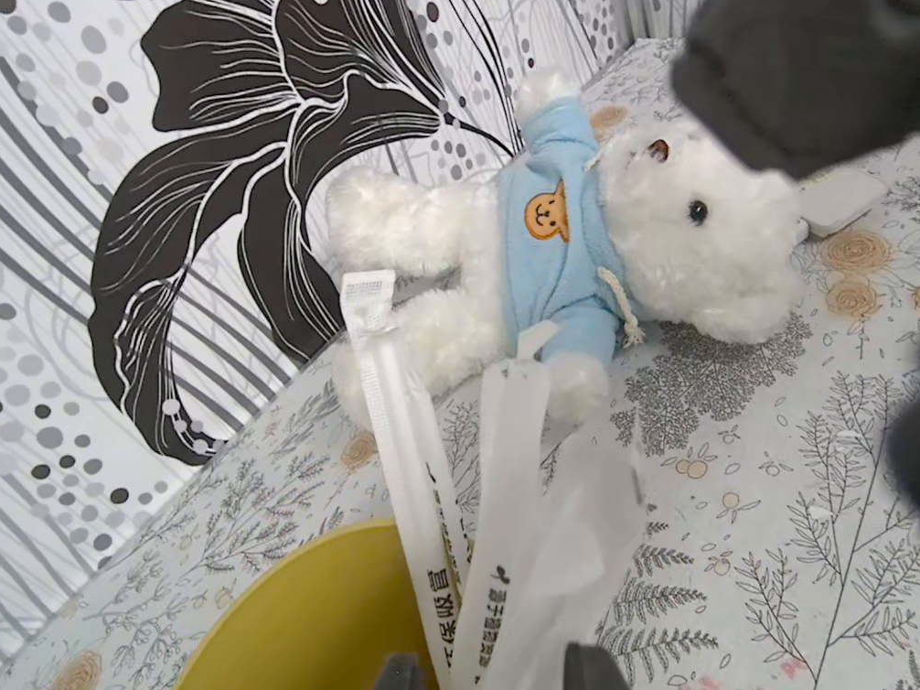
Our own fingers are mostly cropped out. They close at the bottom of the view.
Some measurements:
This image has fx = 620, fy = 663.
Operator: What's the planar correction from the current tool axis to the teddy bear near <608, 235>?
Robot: 2.8 in right / 1.3 in down
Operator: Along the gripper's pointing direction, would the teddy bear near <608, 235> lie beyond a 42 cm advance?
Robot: nope
